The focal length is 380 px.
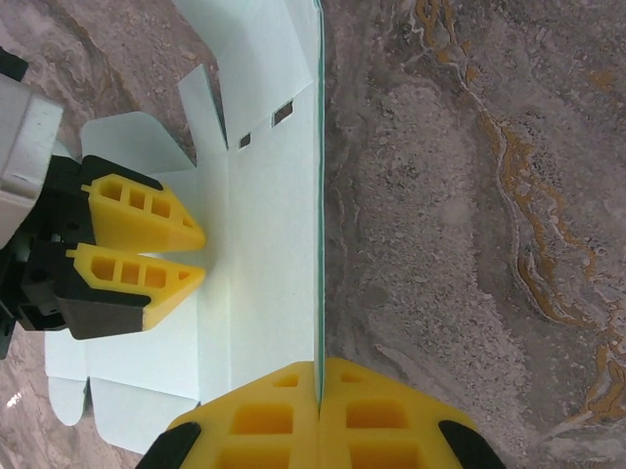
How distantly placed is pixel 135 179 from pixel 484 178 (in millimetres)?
168

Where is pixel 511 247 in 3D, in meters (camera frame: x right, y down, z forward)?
(0.084, 0.005, 0.163)

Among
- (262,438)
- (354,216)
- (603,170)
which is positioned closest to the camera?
(262,438)

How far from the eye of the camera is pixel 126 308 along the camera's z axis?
16.4cm

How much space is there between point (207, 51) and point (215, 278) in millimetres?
133

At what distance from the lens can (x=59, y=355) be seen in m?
0.29

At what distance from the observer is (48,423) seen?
0.970 ft

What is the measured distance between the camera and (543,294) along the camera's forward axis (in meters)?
0.16

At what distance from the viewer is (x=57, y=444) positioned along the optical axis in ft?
0.96

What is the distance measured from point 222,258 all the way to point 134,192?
5.5 cm

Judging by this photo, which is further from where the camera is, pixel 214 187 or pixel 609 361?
pixel 214 187

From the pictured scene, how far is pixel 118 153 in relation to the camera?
253mm

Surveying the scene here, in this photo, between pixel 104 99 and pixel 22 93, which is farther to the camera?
pixel 104 99

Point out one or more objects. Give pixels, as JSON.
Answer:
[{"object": "likely flimsy paper box", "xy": [274, 293]}]

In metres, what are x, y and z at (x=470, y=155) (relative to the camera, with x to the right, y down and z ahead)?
(0.069, -0.035, 0.168)

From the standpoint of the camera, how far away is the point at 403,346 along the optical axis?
0.600ft

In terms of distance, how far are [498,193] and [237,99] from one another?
4.99 inches

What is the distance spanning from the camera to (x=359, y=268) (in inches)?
7.50
